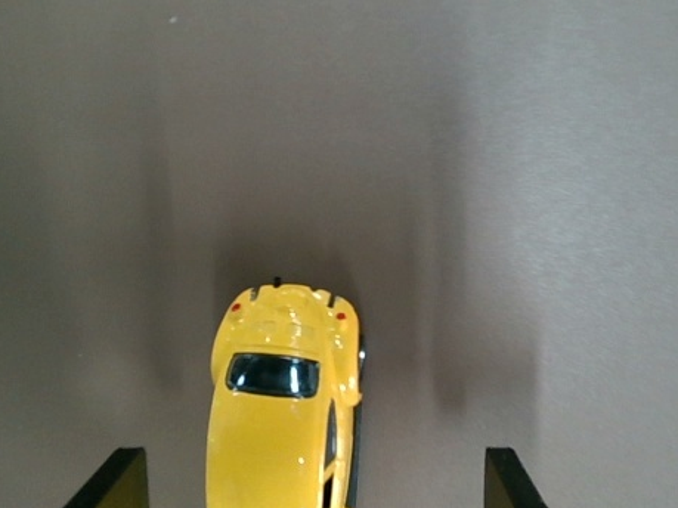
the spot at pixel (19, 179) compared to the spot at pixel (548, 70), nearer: the spot at pixel (548, 70)
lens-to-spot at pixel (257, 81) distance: 17 centimetres
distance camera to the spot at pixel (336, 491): 17 centimetres
